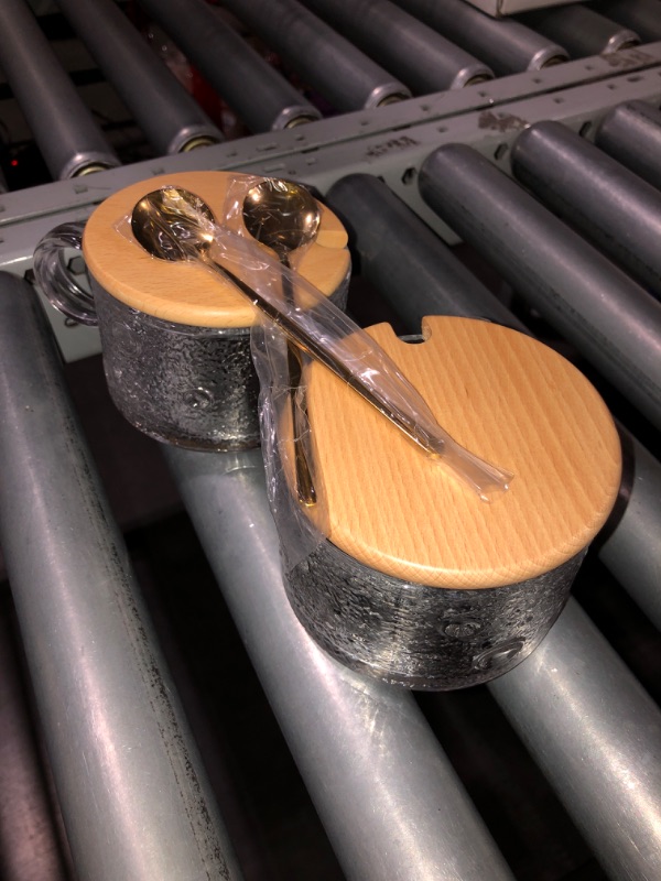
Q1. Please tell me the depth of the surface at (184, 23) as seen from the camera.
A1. About 68 centimetres.

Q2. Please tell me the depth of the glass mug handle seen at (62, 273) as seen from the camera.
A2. About 47 centimetres.

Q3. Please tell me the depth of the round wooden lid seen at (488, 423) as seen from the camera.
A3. About 37 centimetres.

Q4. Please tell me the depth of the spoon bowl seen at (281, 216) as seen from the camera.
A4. About 43 centimetres.

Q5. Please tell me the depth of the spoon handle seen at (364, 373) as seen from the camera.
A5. About 37 centimetres.

